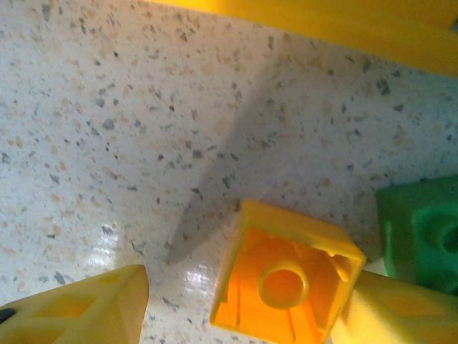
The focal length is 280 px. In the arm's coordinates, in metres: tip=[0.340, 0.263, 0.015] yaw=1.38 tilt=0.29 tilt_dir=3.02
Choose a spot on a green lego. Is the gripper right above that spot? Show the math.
Green lego: at (422, 229)
Going straight down, the gripper lands at: (234, 279)
Offset right in the image ≈ 0.050 m
Offset up in the image ≈ 0.023 m
Image right, in the arm's axes = (cos(yaw), sin(yaw)) = (cos(1.38), sin(1.38)) = (0.190, 0.982)
Image up, in the arm's axes = (-sin(yaw), cos(yaw)) = (-0.982, 0.190)
Move = offset right × image right + offset up × image up = 0.050 × (0.190, 0.982) + 0.023 × (-0.982, 0.190) = (-0.013, 0.053) m
Goal = tip + move = (0.340, 0.263) + (-0.013, 0.053) = (0.327, 0.316) m
Length of the move = √((-0.013)² + 0.053²) = 0.055 m
Lined up (within 0.02 m)? 0.055 ≥ 0.02, so no
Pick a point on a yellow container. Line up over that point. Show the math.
Yellow container: at (321, 21)
Going straight down, the gripper lands at: (234, 279)
Offset right in the image ≈ 0.017 m
Offset up in the image ≈ 0.069 m
Image right, in the arm's axes = (cos(yaw), sin(yaw)) = (cos(1.38), sin(1.38)) = (0.190, 0.982)
Image up, in the arm's axes = (-sin(yaw), cos(yaw)) = (-0.982, 0.190)
Move = offset right × image right + offset up × image up = 0.017 × (0.190, 0.982) + 0.069 × (-0.982, 0.190) = (-0.065, 0.030) m
Goal = tip + move = (0.340, 0.263) + (-0.065, 0.030) = (0.275, 0.293) m
Length of the move = √((-0.065)² + 0.030²) = 0.072 m
Lined up before moving (within 0.02 m)? 0.072 ≥ 0.02, so no
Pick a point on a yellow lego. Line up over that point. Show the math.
Yellow lego: at (286, 283)
Going straight down, the gripper lands at: (234, 279)
Offset right in the image ≈ 0.015 m
Offset up in the image ≈ 0.006 m
Image right, in the arm's axes = (cos(yaw), sin(yaw)) = (cos(1.38), sin(1.38)) = (0.190, 0.982)
Image up, in the arm's axes = (-sin(yaw), cos(yaw)) = (-0.982, 0.190)
Move = offset right × image right + offset up × image up = 0.015 × (0.190, 0.982) + 0.006 × (-0.982, 0.190) = (-0.003, 0.016) m
Goal = tip + move = (0.340, 0.263) + (-0.003, 0.016) = (0.337, 0.279) m
Length of the move = √((-0.003)² + 0.016²) = 0.016 m
Lined up before moving (within 0.02 m)? 0.016 < 0.02, so yes
